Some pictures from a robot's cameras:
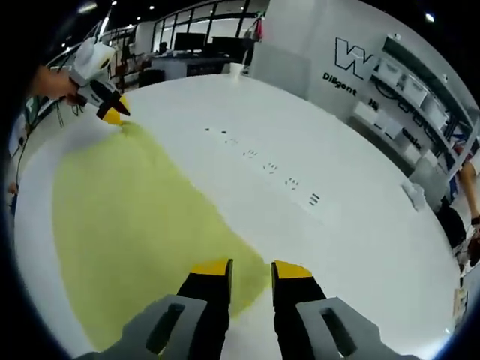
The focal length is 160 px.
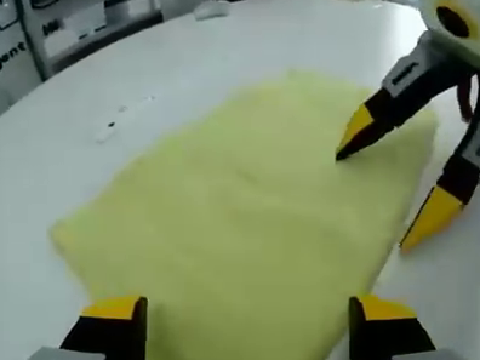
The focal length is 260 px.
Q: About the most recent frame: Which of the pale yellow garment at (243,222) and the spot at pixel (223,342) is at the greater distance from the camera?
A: pale yellow garment at (243,222)
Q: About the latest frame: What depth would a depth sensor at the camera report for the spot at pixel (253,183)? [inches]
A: 7.7
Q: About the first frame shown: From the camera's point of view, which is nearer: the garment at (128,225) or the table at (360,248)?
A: garment
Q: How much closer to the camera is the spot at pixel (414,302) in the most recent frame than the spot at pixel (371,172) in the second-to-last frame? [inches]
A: 9.4
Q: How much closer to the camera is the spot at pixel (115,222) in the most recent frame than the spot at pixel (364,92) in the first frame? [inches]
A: 48.0
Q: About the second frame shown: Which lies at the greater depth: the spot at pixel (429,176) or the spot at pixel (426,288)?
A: spot at pixel (429,176)
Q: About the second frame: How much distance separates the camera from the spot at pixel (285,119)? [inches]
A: 9.9
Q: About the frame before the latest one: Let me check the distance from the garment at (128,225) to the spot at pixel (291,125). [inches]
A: 16.1
